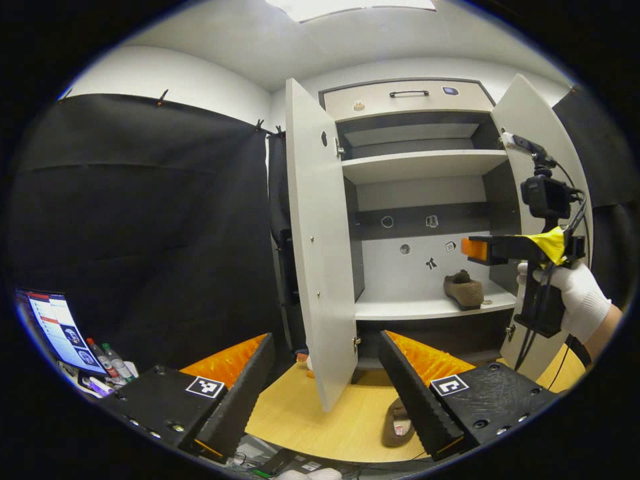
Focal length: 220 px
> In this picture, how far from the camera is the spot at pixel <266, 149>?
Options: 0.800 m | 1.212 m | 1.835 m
1.212 m
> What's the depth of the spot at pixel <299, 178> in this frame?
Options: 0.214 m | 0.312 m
0.312 m
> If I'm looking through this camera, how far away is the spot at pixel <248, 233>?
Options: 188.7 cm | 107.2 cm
107.2 cm
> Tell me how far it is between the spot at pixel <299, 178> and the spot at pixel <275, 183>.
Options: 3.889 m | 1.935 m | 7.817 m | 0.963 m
0.963 m
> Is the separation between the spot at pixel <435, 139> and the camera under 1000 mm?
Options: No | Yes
Yes
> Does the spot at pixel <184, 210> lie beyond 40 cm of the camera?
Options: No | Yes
Yes
